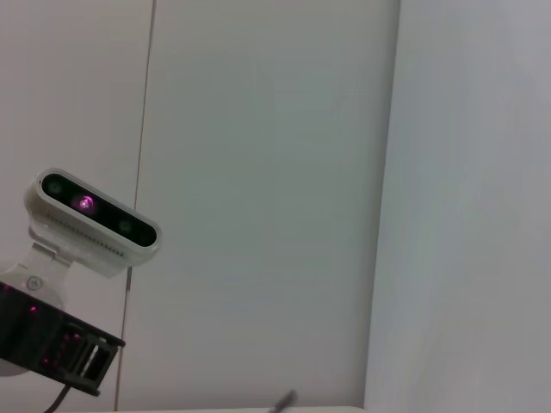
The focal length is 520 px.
**Question:** I'd like the distance from the camera to the spot at pixel (278,173). Round it.
**Answer:** I'd estimate 32 inches.

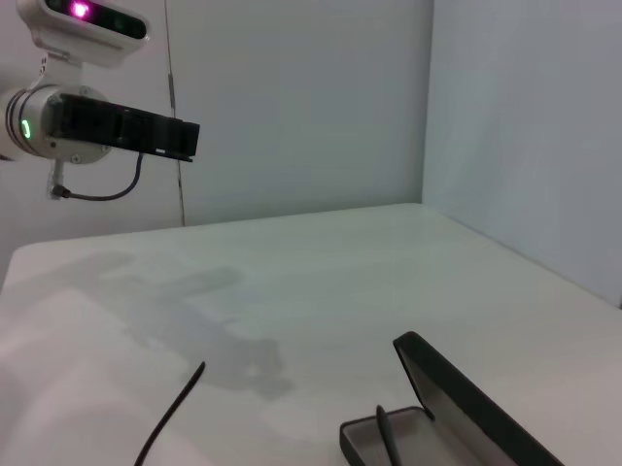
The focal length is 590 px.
**Question:** I'd like the distance from the camera to the spot at pixel (175,79). Round it.
**Answer:** I'd estimate 31 inches.

